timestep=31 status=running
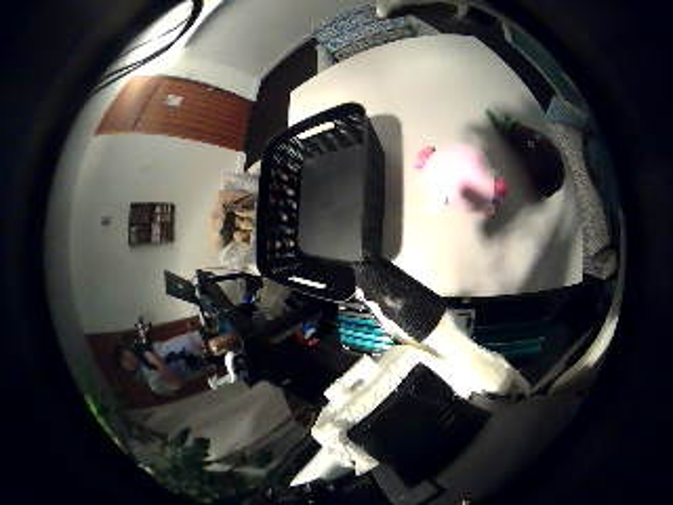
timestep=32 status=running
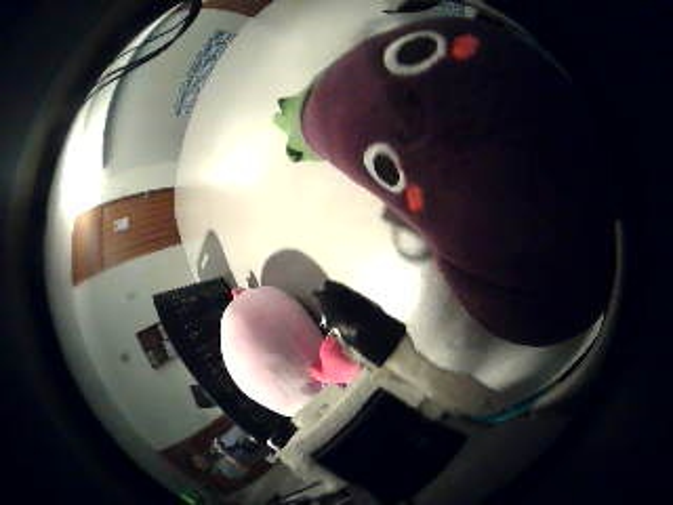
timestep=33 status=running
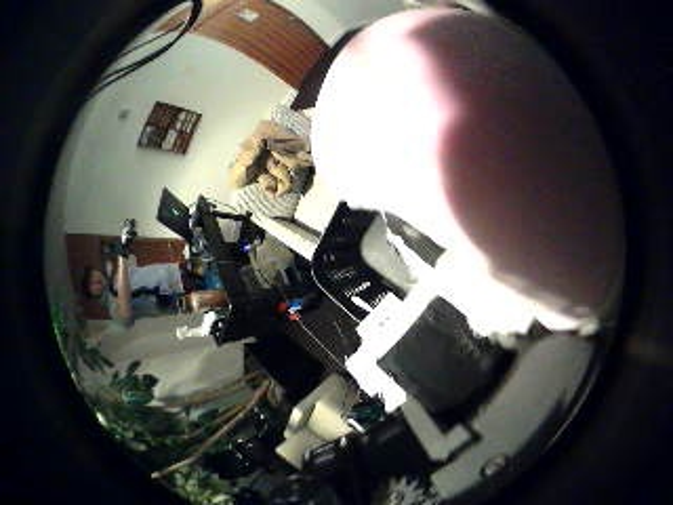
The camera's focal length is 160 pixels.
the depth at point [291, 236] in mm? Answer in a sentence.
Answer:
The camera is 778 millimeters from point [291, 236].
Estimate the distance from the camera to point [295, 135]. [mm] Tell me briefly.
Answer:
Looks like 747 millimeters.
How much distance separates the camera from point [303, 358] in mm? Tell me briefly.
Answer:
Somewhere near 1300 millimeters.
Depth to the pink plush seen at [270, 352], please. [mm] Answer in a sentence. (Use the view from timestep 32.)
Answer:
Its depth is about 89 millimeters.
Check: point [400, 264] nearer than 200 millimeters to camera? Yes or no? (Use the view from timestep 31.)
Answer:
no
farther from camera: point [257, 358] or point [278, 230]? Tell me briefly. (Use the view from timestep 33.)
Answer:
Point [257, 358].
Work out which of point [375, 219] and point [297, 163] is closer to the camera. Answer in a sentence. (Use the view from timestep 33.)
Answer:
Point [375, 219] is closer to the camera.
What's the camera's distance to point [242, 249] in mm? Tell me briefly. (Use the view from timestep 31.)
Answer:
Depth: 954 millimeters.
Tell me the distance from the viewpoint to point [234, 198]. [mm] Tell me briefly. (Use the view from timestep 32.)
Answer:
179 millimeters or so.
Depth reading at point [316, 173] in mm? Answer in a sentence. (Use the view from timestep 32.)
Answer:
Its depth is about 111 millimeters.
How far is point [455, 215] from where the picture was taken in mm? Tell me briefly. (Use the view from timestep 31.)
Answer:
About 257 millimeters from the camera.
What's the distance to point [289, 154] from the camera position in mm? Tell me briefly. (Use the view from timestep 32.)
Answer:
Roughly 85 millimeters.
